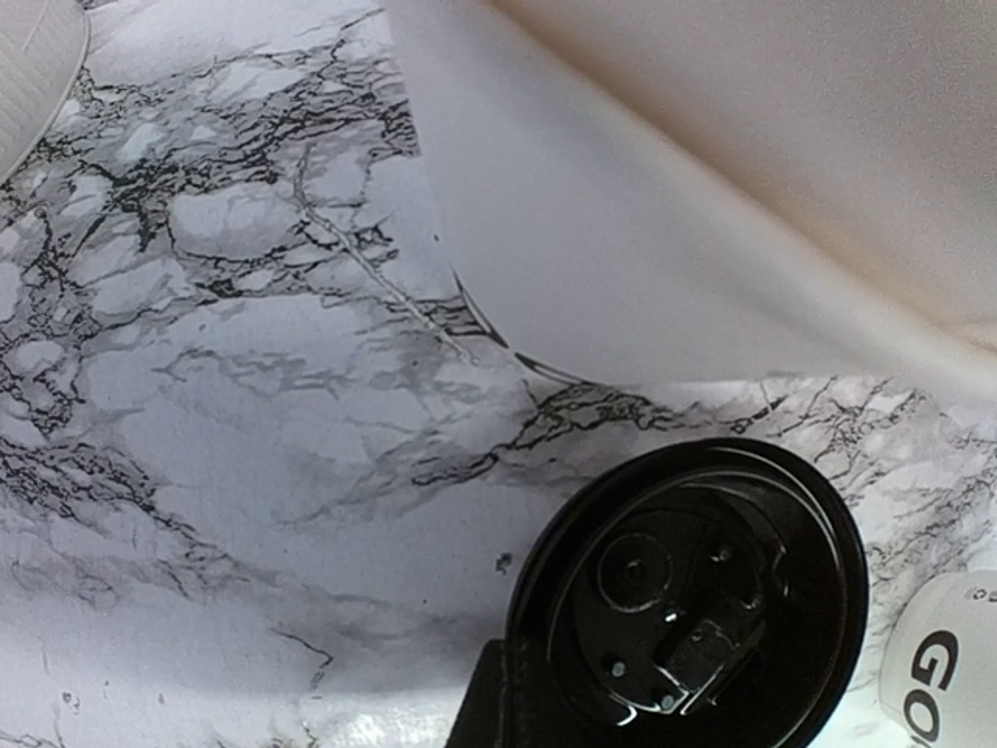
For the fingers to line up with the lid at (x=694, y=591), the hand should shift 42 millimetres to the right.
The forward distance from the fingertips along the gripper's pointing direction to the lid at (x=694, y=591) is 19 millimetres.
